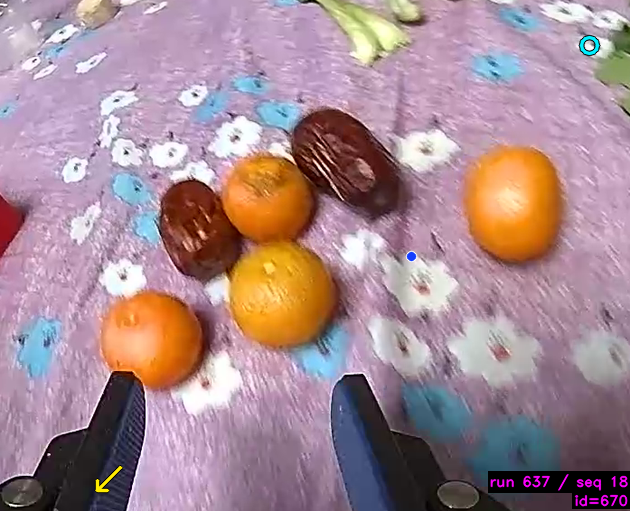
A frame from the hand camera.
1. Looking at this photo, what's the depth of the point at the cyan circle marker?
233mm
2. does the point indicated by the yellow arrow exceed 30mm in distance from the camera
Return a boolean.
true
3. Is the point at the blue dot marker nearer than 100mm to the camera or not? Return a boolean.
false
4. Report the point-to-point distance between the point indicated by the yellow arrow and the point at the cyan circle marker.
269mm
